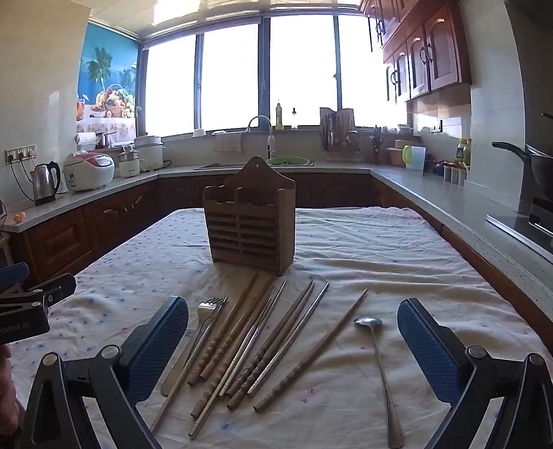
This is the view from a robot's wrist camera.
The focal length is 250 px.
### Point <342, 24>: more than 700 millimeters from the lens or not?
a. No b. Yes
b

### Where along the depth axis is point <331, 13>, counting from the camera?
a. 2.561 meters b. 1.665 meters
b

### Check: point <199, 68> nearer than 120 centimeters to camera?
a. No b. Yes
a

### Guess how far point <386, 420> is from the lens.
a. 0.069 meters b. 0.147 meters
b

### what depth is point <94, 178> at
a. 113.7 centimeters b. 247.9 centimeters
a

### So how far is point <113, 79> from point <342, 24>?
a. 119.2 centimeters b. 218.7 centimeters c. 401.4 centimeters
b

